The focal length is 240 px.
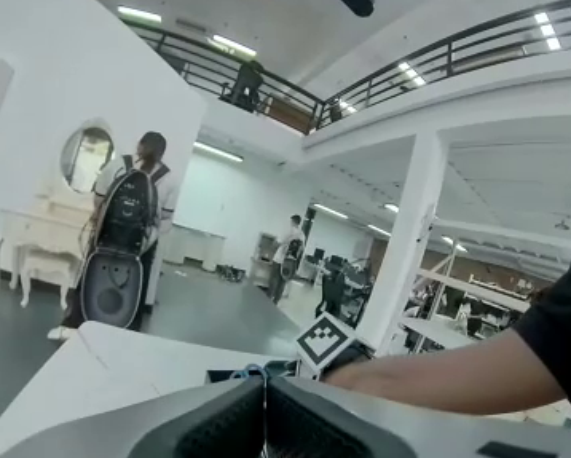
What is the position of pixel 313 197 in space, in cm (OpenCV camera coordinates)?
(64.1, -73.6, 555.1)

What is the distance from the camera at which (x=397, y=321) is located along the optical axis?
6.190ft

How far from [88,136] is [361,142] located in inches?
110.53

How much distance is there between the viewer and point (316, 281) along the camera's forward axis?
5.644 m

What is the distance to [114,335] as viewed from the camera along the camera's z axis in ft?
1.455

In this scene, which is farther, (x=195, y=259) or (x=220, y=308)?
(x=195, y=259)

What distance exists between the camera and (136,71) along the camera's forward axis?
170.7 cm

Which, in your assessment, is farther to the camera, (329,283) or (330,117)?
(330,117)

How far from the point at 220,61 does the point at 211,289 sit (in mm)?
3909

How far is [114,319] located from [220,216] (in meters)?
3.653

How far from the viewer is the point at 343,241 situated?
19.091 ft

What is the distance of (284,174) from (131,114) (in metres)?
3.665

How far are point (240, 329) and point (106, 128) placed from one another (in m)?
2.314

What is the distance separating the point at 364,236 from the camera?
5.978 meters

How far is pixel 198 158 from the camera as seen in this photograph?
4.395m

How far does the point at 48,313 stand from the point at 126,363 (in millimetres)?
1791

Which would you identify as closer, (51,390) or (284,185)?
(51,390)

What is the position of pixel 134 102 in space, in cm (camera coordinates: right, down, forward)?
(-125.3, -111.7, 174.3)

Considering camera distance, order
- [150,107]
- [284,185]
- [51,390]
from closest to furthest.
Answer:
[51,390], [150,107], [284,185]

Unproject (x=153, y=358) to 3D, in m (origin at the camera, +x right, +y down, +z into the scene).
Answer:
(-0.287, 0.281, 0.435)

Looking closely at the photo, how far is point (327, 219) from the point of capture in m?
5.615

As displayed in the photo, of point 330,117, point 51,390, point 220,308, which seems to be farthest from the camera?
point 330,117

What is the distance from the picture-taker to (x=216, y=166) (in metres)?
4.553
